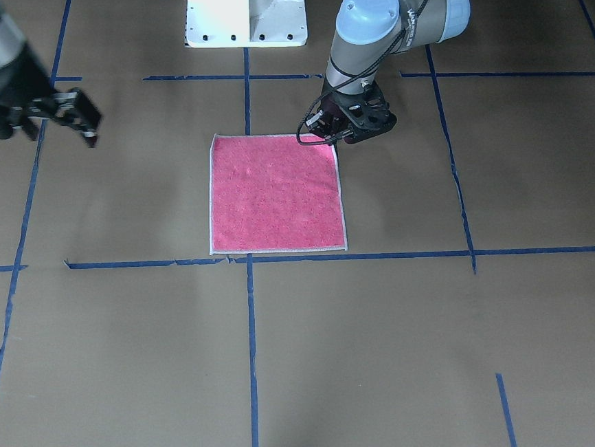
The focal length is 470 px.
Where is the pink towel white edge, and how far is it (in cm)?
(268, 193), 88.6 cm
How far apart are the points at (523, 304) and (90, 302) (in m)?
0.739
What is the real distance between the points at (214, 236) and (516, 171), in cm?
59.9
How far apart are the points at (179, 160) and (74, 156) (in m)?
0.199
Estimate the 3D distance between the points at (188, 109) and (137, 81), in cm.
12.4
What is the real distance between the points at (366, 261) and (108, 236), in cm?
46.1
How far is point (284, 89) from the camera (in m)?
0.990
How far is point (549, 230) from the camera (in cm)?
88.3
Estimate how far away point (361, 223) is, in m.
0.875
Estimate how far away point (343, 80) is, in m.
0.710
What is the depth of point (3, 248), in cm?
82.3
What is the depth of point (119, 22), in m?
1.042
